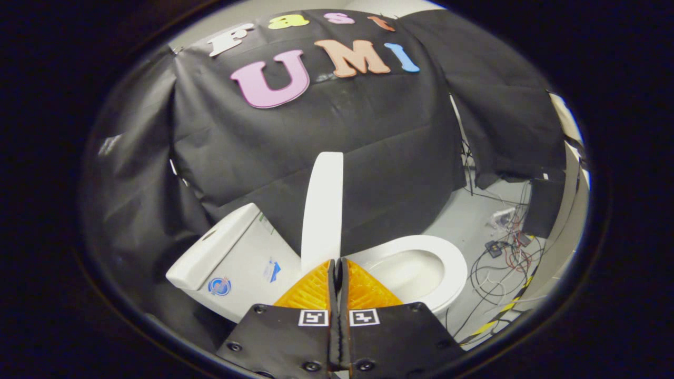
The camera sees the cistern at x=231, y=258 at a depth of 26.6 centimeters.
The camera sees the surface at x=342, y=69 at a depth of 54.0 centimeters.
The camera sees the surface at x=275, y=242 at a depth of 44.8 centimeters.
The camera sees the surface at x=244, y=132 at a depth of 53.8 centimeters.
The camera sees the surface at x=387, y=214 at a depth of 82.8 centimeters.
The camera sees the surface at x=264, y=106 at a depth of 52.8 centimeters.
